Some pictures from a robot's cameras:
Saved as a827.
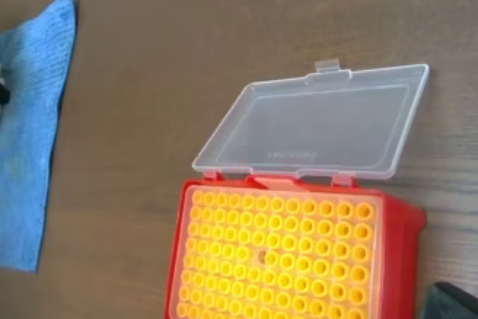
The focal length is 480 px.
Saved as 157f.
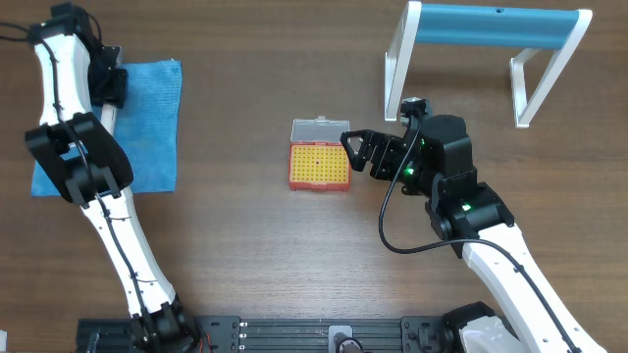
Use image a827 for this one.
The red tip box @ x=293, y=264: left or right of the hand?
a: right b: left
a

